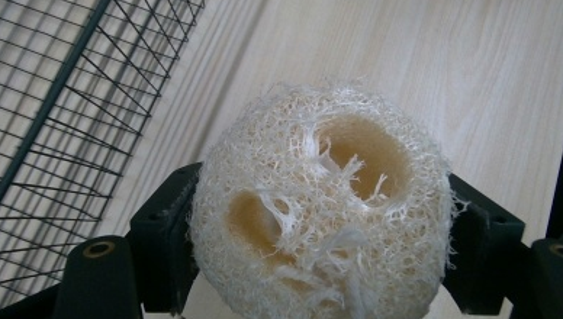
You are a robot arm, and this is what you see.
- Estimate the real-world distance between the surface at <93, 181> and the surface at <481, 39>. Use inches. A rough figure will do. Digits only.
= 10
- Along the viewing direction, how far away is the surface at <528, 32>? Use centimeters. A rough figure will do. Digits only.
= 21
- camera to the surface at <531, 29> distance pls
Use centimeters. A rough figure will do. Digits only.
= 21
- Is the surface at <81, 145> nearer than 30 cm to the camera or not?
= yes
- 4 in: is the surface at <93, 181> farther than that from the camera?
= yes
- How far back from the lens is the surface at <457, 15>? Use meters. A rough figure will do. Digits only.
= 0.21
